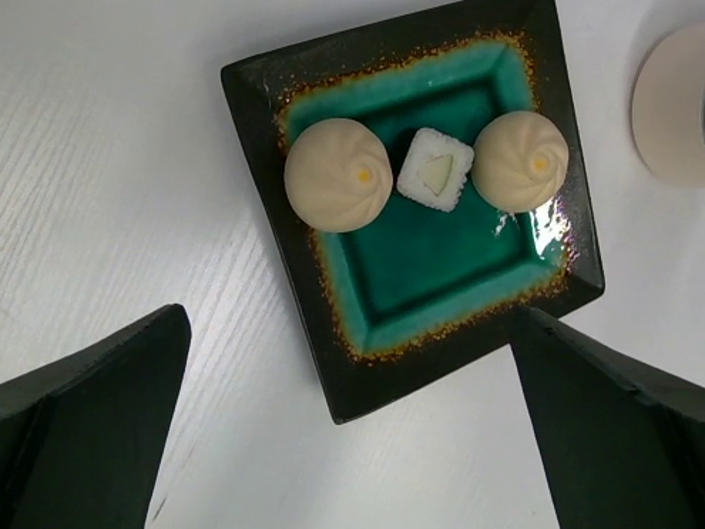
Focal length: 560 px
> I'd like the distance from the camera to point (111, 53).
[A] 26.5 cm [B] 17.6 cm [C] 39.7 cm [D] 11.8 cm
[A] 26.5 cm
> Taking depth into account, what's the distance between the dark square teal tray @ (257, 100) and point (482, 109)?
[A] 25.6 cm [B] 14.0 cm [C] 47.1 cm
[B] 14.0 cm
> Is it the case that point (635, 405) is closer to the camera than the dark square teal tray @ (257, 100)?
[A] No [B] Yes
[B] Yes
> Let me check the distance from point (408, 9) to point (635, 405).
[A] 28.2 cm [B] 39.8 cm [C] 56.0 cm [D] 78.9 cm
[A] 28.2 cm
> Depth reading at point (482, 109)?
[A] 17.8 cm [B] 33.3 cm [C] 116.3 cm [D] 62.2 cm
[B] 33.3 cm
> What's the camera depth reading for point (44, 412)?
[A] 4.3 cm [B] 8.2 cm [C] 2.3 cm
[B] 8.2 cm
> From where this photo was taken, how far away is point (29, 149)?
[A] 41.9 cm [B] 26.1 cm
[B] 26.1 cm
